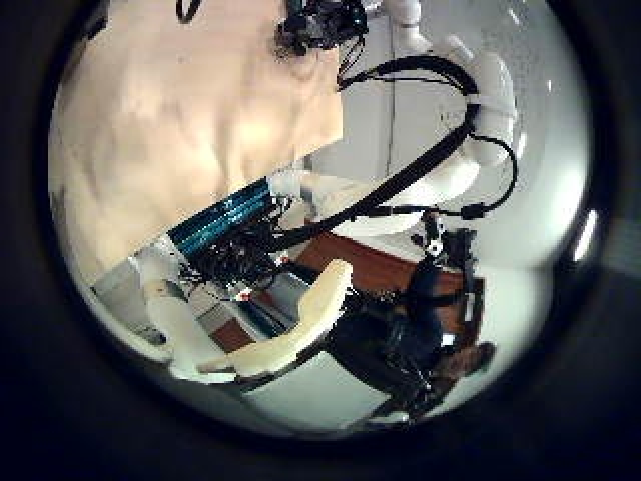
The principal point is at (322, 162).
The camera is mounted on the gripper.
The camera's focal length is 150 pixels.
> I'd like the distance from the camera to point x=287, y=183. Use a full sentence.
Looking through the camera, point x=287, y=183 is about 44.2 cm away.
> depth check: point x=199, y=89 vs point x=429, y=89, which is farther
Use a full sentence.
Of the two, point x=199, y=89 and point x=429, y=89, the farther is point x=429, y=89.
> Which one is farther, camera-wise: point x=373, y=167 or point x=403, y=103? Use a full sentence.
Between point x=373, y=167 and point x=403, y=103, the one lying at greater depth is point x=373, y=167.
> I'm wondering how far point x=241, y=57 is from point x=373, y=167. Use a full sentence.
The straight-line distance between point x=373, y=167 and point x=241, y=57 is 118.7 cm.
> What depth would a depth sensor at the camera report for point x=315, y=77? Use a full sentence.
From where the picture was taken, point x=315, y=77 is about 50.1 cm away.
